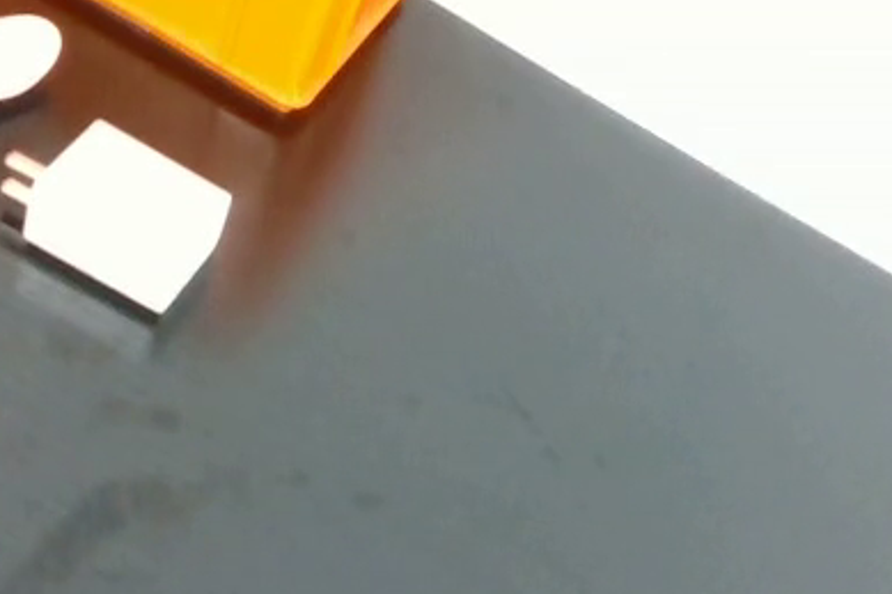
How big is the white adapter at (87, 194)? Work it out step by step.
True size: about 7.3 cm
Endpoints: (15, 151), (202, 262)
Apparent size = sqrt((202 - 15)^2 + (262 - 151)^2) = 217 px
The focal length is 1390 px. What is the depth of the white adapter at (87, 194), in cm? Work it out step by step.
Distance = focal length * true size / apparent size = 1390 * 7.3 / 217 = 46.8 cm
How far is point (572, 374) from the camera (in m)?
0.565
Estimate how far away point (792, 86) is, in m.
0.663
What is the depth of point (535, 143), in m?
0.650
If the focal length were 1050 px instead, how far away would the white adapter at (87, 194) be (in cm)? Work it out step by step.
Distance = focal length * true size / apparent size = 1050 * 7.3 / 217 = 35.3 cm
